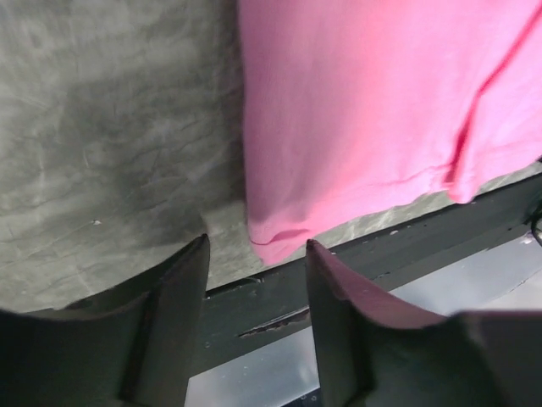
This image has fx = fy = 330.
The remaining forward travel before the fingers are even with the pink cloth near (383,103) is 1.5 inches.
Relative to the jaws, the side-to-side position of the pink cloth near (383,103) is 2.1 inches to the right.
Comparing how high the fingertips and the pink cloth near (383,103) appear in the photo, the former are lower.
